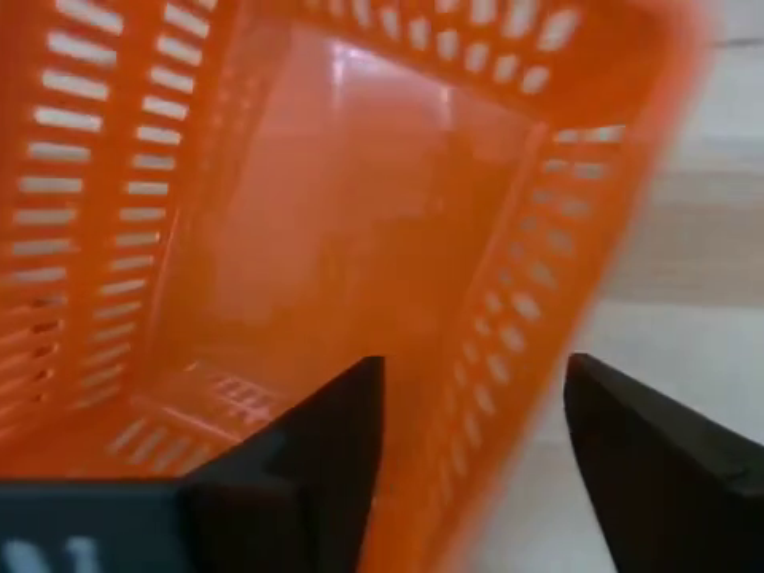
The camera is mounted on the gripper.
how far to strafe and how far to raise or lower to aim at the orange basket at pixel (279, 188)
[cm] -> 5.1 centimeters left and 3.1 centimeters up
How much farther forward along the gripper's axis is the orange basket than the fingertips? [cm] -> about 5.2 centimeters
